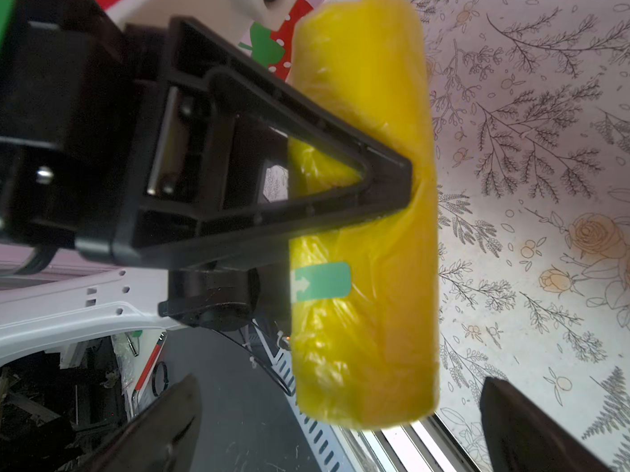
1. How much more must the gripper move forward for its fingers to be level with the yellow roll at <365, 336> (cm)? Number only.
1
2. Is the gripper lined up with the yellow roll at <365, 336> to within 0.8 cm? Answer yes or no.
no
